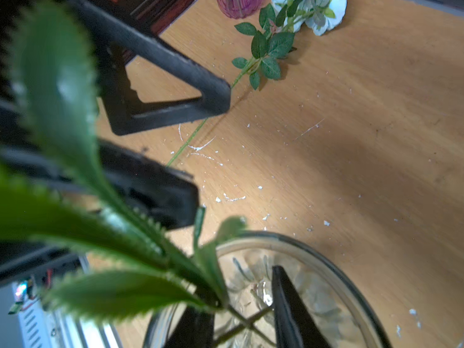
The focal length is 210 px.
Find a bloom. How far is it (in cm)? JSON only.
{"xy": [324, 20], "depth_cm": 37.8}
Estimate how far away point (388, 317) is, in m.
0.231
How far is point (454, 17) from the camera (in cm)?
34.1
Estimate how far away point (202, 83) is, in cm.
11.0
